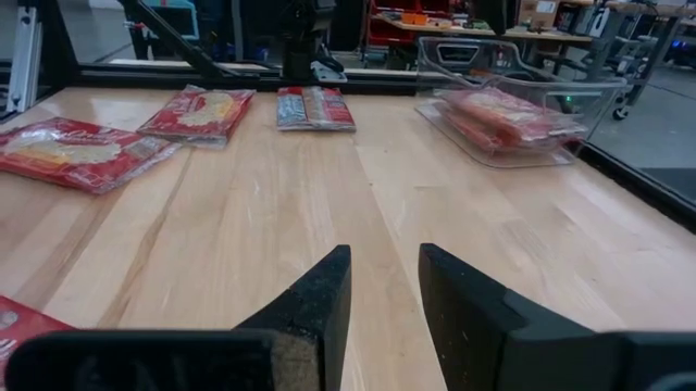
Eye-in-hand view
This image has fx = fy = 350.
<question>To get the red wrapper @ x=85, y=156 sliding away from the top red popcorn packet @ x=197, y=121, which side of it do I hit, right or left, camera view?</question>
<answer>Right</answer>
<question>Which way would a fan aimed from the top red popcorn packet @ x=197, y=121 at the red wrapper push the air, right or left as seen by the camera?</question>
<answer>Left</answer>
